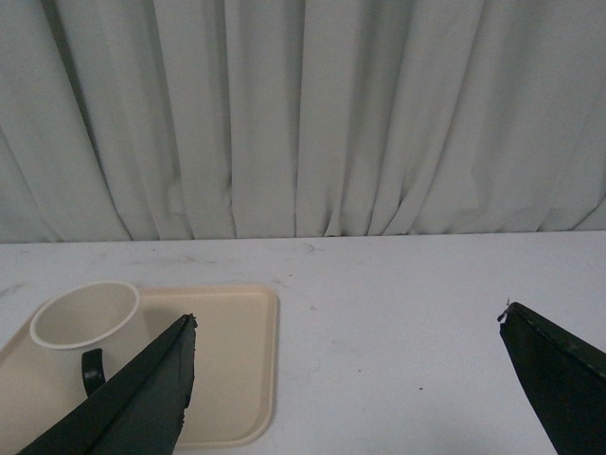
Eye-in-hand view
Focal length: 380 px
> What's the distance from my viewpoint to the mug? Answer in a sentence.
The range from the camera to the mug is 16.1 in.
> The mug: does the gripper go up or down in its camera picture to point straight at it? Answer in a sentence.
In my own camera frame, to point at the mug I have to go down.
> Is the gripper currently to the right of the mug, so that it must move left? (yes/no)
yes
